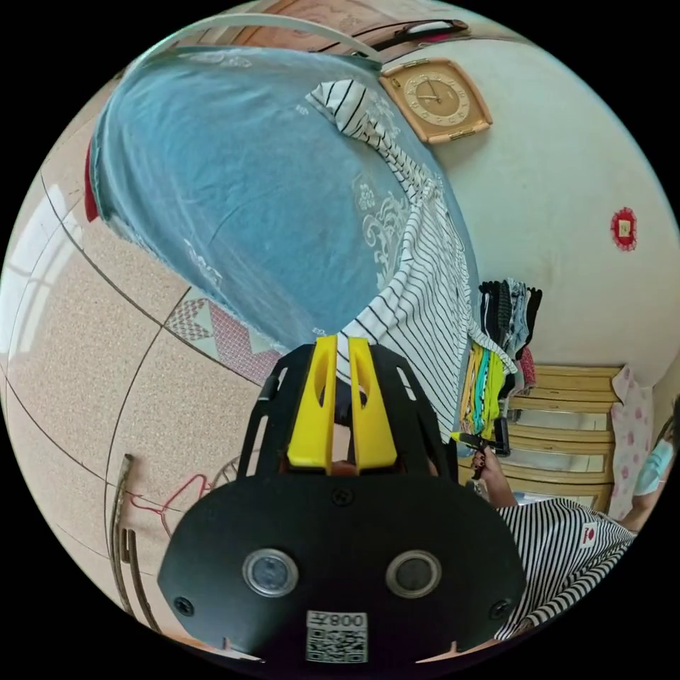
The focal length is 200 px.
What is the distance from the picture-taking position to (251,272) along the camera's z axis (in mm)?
251

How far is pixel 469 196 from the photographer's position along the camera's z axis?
0.881 m

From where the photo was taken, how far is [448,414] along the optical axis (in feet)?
2.297

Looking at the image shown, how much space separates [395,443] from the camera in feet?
0.217

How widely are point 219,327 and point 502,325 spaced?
63.05 inches

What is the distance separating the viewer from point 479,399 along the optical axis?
87.5cm

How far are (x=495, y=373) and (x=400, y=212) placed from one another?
96.8 centimetres

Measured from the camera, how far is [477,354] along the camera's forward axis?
1006 mm

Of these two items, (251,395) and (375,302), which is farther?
(251,395)

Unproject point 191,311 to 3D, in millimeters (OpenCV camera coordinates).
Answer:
(-593, -133, 637)

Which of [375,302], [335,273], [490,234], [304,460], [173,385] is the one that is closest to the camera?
[304,460]

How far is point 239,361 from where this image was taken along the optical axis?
77.7 centimetres

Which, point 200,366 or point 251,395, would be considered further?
point 251,395

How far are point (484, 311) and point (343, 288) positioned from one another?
1.391 metres

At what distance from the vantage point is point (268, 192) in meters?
0.190

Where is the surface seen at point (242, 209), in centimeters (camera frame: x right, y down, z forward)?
(-11.7, -15.7, 18.0)

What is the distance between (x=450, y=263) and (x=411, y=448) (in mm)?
856

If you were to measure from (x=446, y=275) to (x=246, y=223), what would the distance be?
699 mm

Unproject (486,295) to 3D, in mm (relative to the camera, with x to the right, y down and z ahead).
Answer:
(1091, -384, 1260)

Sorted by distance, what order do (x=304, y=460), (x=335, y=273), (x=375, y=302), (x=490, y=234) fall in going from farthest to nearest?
(x=490, y=234) > (x=375, y=302) > (x=335, y=273) > (x=304, y=460)

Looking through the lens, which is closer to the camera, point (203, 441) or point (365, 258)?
point (365, 258)

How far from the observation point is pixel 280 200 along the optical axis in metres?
0.203

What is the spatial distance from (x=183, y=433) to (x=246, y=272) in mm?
784
